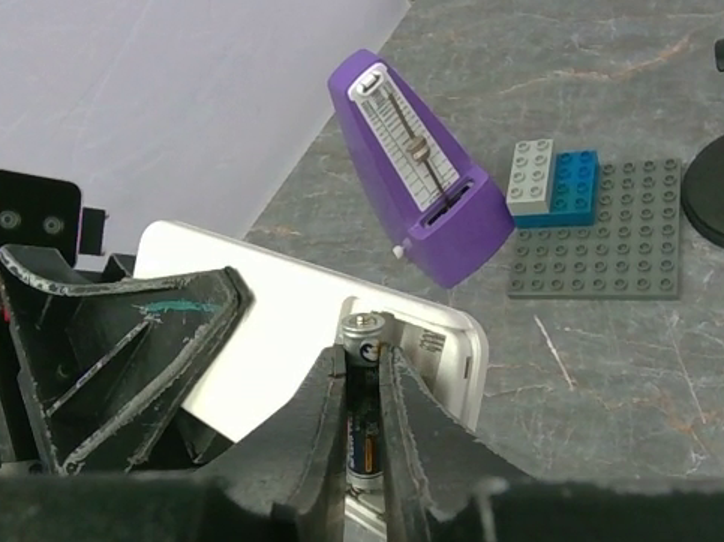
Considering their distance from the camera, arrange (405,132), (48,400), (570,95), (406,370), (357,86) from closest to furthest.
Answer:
(406,370), (48,400), (357,86), (405,132), (570,95)

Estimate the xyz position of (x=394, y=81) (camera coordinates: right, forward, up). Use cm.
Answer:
(2.4, 46.5, 13.5)

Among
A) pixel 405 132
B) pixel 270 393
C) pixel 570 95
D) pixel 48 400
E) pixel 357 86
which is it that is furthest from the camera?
pixel 570 95

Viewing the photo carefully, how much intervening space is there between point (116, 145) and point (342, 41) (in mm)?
321

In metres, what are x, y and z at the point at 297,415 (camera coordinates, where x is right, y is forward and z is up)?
(-0.010, 0.101, -0.023)

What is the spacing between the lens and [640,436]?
0.435 m

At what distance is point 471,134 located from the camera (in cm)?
65.2

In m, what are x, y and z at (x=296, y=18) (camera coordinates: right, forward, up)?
(-0.076, 0.752, 0.291)

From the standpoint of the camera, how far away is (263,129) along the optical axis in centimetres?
76.5

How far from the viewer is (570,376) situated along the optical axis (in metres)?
0.478

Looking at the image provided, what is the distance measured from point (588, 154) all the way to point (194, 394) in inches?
17.52

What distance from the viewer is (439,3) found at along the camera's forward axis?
0.790 metres

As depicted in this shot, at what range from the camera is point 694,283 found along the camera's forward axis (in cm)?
47.4

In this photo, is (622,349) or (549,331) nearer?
(622,349)

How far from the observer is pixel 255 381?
0.173 m

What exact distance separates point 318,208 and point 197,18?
8.98 inches

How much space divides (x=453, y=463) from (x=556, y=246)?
1.570 feet

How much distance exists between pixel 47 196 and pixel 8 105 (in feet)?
1.141

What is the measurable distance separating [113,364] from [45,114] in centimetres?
47.0

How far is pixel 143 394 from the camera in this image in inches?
7.40

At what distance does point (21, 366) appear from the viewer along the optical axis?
0.718ft

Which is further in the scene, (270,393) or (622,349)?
(622,349)

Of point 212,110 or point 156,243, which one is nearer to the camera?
point 156,243
